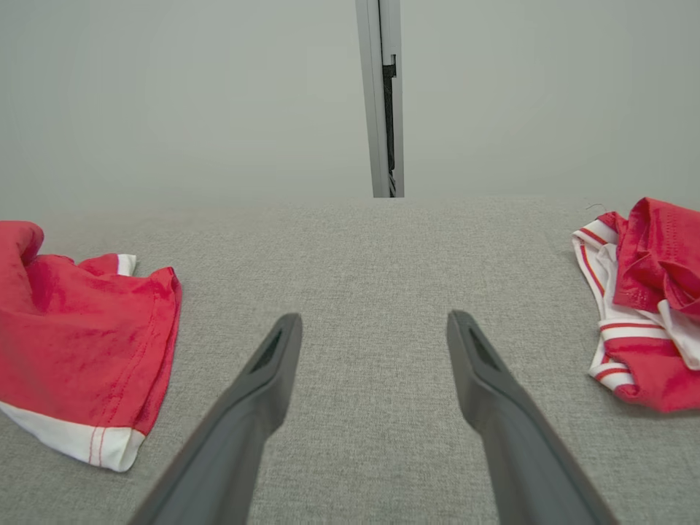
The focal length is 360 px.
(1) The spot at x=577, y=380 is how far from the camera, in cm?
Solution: It's about 18.4 centimetres away.
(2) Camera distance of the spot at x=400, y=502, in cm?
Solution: Looks like 14.6 centimetres.
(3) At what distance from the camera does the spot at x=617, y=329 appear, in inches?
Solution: 7.8 inches or so.
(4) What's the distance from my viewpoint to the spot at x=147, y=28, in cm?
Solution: It's 66.7 centimetres away.
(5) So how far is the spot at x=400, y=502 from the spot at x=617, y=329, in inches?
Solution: I'd say 6.2 inches.
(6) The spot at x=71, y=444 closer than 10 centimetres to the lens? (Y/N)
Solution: N.
